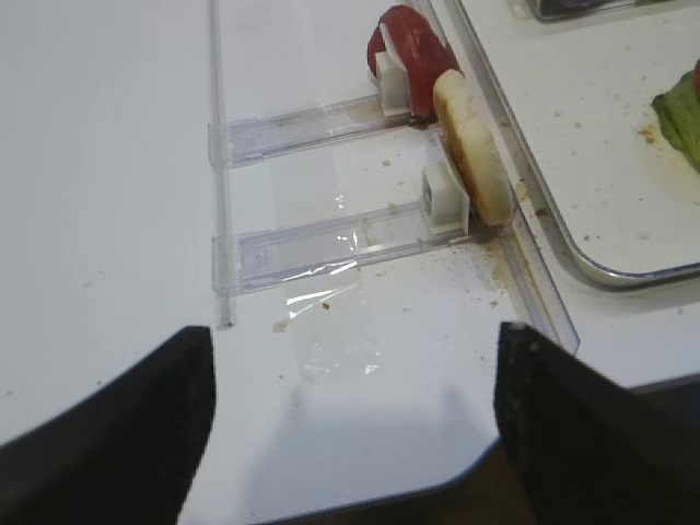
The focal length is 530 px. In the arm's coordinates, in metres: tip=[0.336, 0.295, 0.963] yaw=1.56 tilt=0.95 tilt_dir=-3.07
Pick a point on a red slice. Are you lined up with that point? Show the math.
Red slice: at (427, 59)
Going straight down, the gripper lands at: (388, 478)
Gap right in the image ≈ 0.037 m
Gap up in the image ≈ 0.228 m
Image right, in the arm's axes = (cos(yaw), sin(yaw)) = (cos(1.56), sin(1.56)) = (0.011, 1.000)
Image up, in the arm's axes = (-sin(yaw), cos(yaw)) = (-1.000, 0.011)
Move = gap right × image right + gap up × image up = 0.037 × (0.011, 1.000) + 0.228 × (-1.000, 0.011) = (-0.228, 0.040) m
Target = tip + move = (0.336, 0.295) + (-0.228, 0.040) = (0.108, 0.335) m
Distance to move = √((-0.228)² + 0.040²) = 0.231 m
Lined up (within 0.02 m)? 0.231 ≥ 0.02, so no
